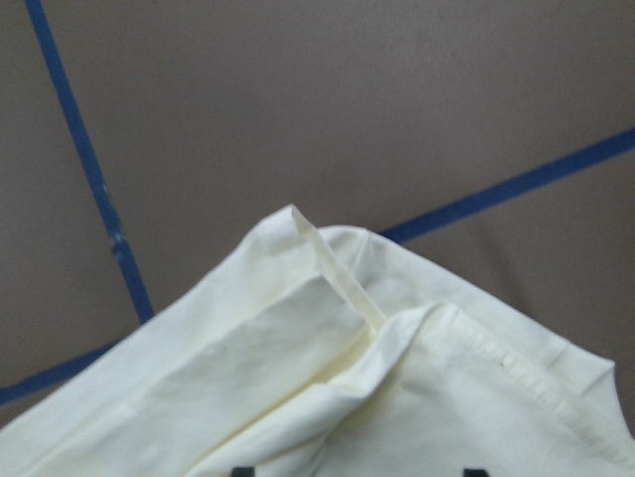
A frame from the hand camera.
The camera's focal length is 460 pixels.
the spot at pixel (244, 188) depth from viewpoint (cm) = 25.2
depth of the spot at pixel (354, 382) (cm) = 22.3
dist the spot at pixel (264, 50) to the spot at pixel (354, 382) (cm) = 18.4
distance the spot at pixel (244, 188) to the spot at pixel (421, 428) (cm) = 15.3
